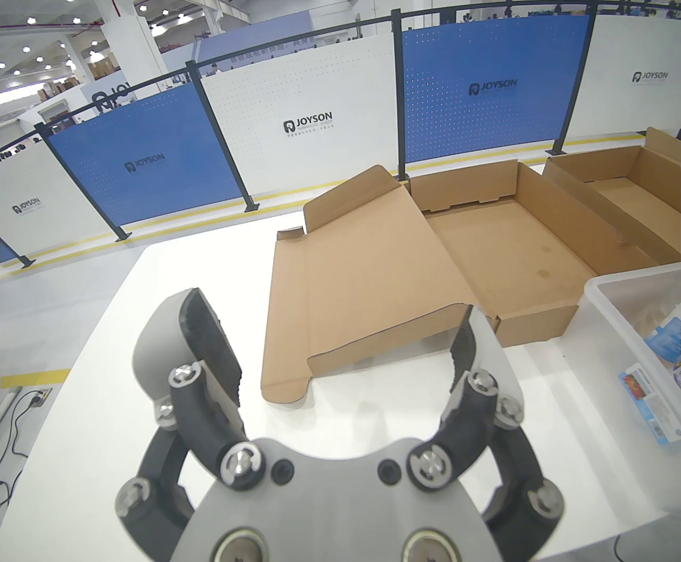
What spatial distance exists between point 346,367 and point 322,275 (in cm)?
16.0

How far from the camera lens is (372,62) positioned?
1806mm

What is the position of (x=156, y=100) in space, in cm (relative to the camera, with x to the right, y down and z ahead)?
(-142.3, -152.1, 190.4)

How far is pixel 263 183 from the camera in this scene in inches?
96.25

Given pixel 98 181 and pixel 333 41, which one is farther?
pixel 98 181

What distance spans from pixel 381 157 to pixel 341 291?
2319mm

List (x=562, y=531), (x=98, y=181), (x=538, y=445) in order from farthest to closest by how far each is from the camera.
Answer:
(x=98, y=181)
(x=538, y=445)
(x=562, y=531)

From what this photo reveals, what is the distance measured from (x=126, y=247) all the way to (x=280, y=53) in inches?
90.69

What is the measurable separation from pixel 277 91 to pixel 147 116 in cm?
110.7

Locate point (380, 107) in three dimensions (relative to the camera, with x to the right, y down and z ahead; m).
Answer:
(0.367, -1.494, 2.014)

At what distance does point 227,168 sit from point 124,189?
3.596ft

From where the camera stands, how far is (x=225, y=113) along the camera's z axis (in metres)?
2.009

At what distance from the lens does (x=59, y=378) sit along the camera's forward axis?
1474mm

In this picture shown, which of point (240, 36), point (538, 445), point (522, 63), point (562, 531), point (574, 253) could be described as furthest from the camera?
point (240, 36)

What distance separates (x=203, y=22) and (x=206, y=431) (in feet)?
11.460

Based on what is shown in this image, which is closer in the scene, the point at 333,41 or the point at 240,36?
the point at 333,41

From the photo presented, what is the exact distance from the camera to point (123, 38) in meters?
2.005

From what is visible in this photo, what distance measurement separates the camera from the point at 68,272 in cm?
238.6

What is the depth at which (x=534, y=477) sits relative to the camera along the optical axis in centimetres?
6.6

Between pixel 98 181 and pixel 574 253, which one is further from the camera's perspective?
pixel 98 181

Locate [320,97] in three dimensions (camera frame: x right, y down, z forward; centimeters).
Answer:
(-11.8, -154.2, 195.9)

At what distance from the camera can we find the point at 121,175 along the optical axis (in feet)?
7.571

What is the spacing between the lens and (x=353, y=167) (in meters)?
2.359
